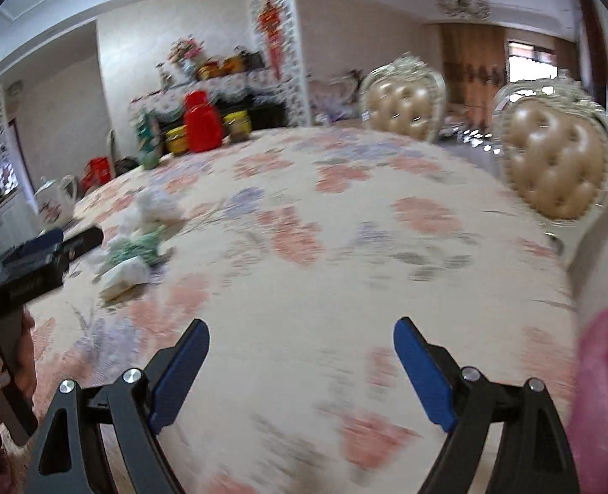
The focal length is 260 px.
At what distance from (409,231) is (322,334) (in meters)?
0.179

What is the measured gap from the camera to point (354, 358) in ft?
0.568

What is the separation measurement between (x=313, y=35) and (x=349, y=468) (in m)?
4.042

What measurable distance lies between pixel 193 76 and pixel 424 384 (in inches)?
118.29

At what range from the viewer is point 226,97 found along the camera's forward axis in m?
2.315

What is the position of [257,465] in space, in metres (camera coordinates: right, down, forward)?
(-0.028, 0.131, 0.113)

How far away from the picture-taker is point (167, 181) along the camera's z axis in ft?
2.057

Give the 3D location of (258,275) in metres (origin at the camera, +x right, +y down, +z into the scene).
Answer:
(-0.047, 0.030, 0.264)

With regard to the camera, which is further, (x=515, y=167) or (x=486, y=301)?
(x=515, y=167)

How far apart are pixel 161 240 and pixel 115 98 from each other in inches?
110.64

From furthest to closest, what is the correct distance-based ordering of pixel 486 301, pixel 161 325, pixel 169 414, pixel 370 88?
pixel 370 88
pixel 161 325
pixel 486 301
pixel 169 414

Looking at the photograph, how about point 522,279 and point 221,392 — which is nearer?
point 221,392

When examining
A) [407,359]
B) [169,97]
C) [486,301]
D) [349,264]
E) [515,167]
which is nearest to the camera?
[407,359]

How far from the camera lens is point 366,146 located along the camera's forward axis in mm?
656

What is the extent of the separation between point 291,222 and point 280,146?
48.5 cm

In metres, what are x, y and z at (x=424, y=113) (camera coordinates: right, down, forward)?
(0.569, -0.630, 1.014)

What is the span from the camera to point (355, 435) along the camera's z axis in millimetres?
125

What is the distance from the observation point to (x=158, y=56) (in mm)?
1905

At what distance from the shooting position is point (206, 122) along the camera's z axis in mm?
812

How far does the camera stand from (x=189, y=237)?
35.1 centimetres

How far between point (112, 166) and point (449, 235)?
3159 mm

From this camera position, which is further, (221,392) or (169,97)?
(169,97)

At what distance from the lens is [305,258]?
279 millimetres
